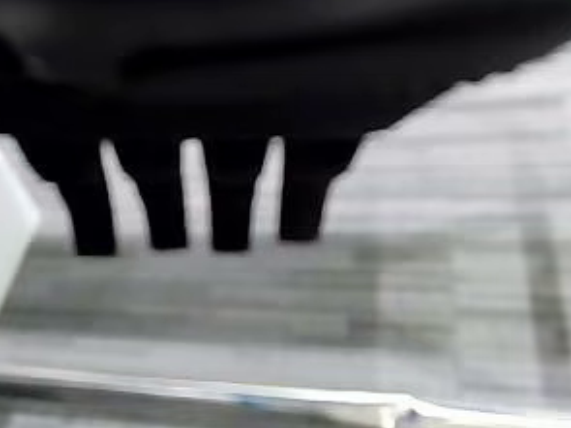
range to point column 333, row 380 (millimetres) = 628
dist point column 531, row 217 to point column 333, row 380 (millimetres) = 305
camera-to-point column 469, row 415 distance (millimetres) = 581
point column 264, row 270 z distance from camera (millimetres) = 740
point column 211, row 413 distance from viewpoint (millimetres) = 614
